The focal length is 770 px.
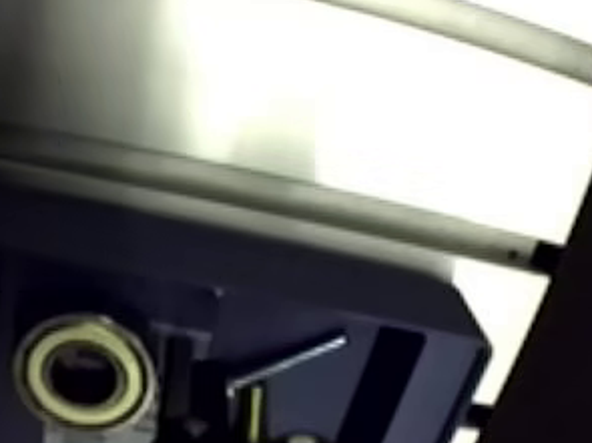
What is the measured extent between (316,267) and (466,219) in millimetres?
40

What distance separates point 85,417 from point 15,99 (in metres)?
0.076

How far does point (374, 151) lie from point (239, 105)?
3.2cm

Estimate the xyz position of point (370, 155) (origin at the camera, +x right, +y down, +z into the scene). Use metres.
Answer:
(0.017, -0.015, 0.174)

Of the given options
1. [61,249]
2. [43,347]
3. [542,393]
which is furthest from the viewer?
[542,393]

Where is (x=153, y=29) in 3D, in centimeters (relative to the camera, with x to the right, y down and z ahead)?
(-2.9, -4.1, 15.8)

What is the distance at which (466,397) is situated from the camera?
164mm

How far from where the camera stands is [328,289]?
16.0 centimetres

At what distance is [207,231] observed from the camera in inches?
6.75

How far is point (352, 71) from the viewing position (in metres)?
0.166

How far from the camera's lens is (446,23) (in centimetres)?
17.0

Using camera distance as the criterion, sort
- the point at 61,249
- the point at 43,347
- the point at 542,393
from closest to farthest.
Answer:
the point at 61,249 < the point at 43,347 < the point at 542,393

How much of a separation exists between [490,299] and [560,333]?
48.81 inches

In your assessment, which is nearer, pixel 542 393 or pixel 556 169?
pixel 556 169

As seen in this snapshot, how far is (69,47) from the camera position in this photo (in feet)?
0.515

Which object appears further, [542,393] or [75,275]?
[542,393]

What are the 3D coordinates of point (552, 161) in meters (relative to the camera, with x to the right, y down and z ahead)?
(0.062, -0.015, 0.179)

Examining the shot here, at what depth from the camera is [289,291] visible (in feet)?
0.511

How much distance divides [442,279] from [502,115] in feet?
0.142

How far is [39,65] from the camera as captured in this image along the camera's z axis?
158mm

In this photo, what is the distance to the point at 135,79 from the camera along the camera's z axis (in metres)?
0.161

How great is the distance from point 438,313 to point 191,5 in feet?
0.277

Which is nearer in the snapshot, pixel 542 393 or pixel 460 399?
pixel 460 399
